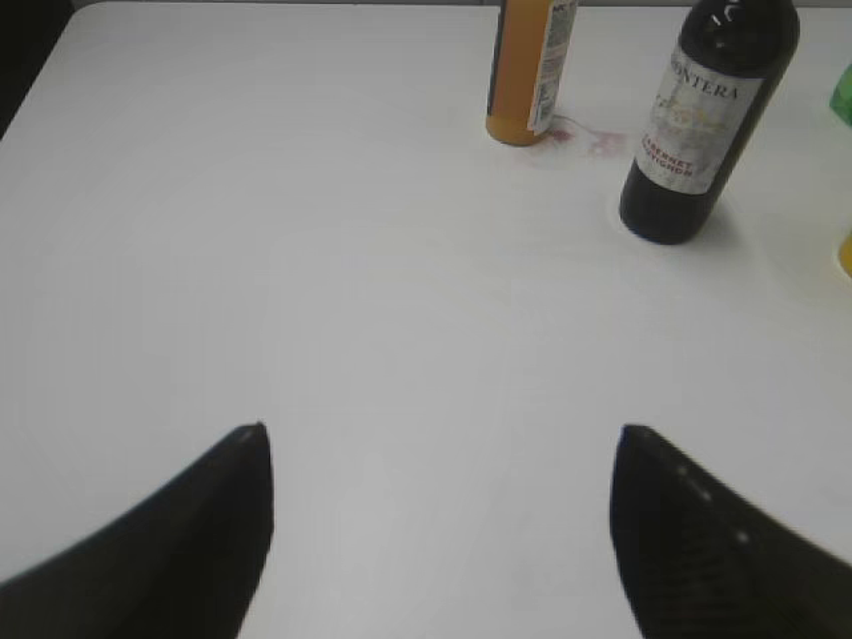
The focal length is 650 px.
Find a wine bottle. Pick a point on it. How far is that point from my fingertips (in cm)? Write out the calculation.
Where the fingertips would meet: pixel (442, 477), depth ~ 12.0 cm
Wine bottle: pixel (708, 120), depth ~ 37.7 cm
Forward = object depth - fingertip depth = 37.7 - 12.0 = 25.7 cm
Right of the fingertips ~ 15.7 cm
Down from the fingertips ~ -13.5 cm
Distance = sqrt(forward**2 + right**2 + down**2) = sqrt(25.7**2 + 15.7**2 + (-13.5)**2) = 33.0 cm
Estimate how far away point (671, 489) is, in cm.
9.4
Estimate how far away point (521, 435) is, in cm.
35.7
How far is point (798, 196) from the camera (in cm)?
49.2
